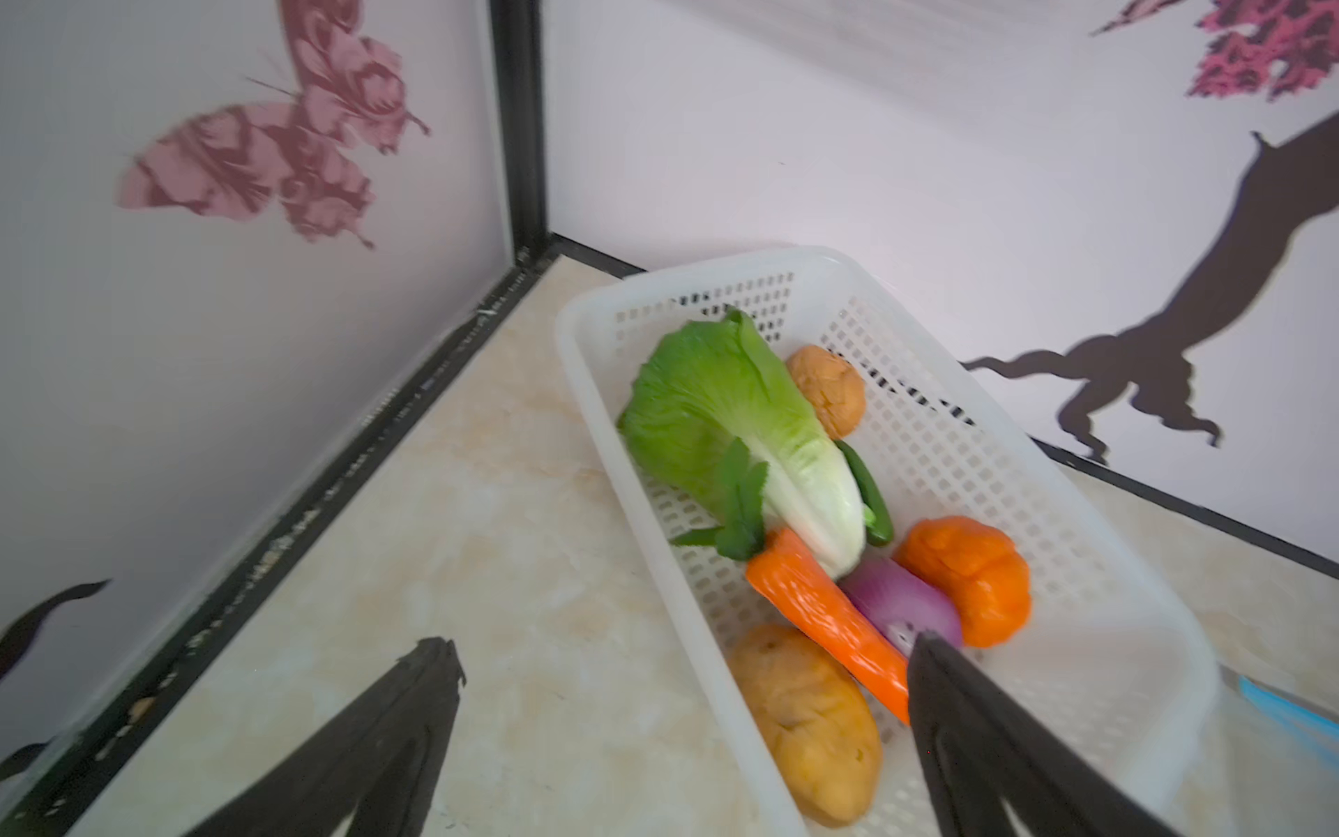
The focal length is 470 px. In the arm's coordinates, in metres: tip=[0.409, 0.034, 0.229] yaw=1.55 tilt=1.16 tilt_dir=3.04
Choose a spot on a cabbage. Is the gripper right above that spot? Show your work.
Cabbage: pixel (713, 388)
Spot straight below the gripper: (605, 757)
Gap right in the image ≈ 0.045 m
Gap up in the image ≈ 0.164 m
Image right, in the arm's axes = (cos(yaw), sin(yaw)) = (cos(1.55), sin(1.55)) = (0.021, 1.000)
Image up, in the arm's axes = (-sin(yaw), cos(yaw)) = (-1.000, 0.021)
Move = gap right × image right + gap up × image up = 0.045 × (0.021, 1.000) + 0.164 × (-1.000, 0.021) = (-0.163, 0.048) m
Goal = tip + move = (0.409, 0.034) + (-0.163, 0.048) = (0.246, 0.082) m
Length of the move = √((-0.163)² + 0.048²) = 0.170 m
Lined up (within 0.02 m)? 0.170 ≥ 0.02, so no
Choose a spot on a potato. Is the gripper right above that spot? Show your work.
Potato: pixel (802, 695)
Spot straight below the gripper: (605, 757)
Gap right in the image ≈ 0.091 m
Gap up in the image ≈ 0.019 m
Image right, in the arm's axes = (cos(yaw), sin(yaw)) = (cos(1.55), sin(1.55)) = (0.021, 1.000)
Image up, in the arm's axes = (-sin(yaw), cos(yaw)) = (-1.000, 0.021)
Move = gap right × image right + gap up × image up = 0.091 × (0.021, 1.000) + 0.019 × (-1.000, 0.021) = (-0.017, 0.091) m
Goal = tip + move = (0.409, 0.034) + (-0.017, 0.091) = (0.392, 0.125) m
Length of the move = √((-0.017)² + 0.091²) = 0.093 m
Lined up (within 0.02 m)? 0.093 ≥ 0.02, so no
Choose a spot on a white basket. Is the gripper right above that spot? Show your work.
White basket: pixel (1109, 667)
Spot straight below the gripper: (605, 757)
Gap right in the image ≈ 0.282 m
Gap up in the image ≈ 0.036 m
Image right, in the arm's axes = (cos(yaw), sin(yaw)) = (cos(1.55), sin(1.55)) = (0.021, 1.000)
Image up, in the arm's axes = (-sin(yaw), cos(yaw)) = (-1.000, 0.021)
Move = gap right × image right + gap up × image up = 0.282 × (0.021, 1.000) + 0.036 × (-1.000, 0.021) = (-0.030, 0.283) m
Goal = tip + move = (0.409, 0.034) + (-0.030, 0.283) = (0.379, 0.317) m
Length of the move = √((-0.030)² + 0.283²) = 0.285 m
Lined up (within 0.02 m)? 0.285 ≥ 0.02, so no
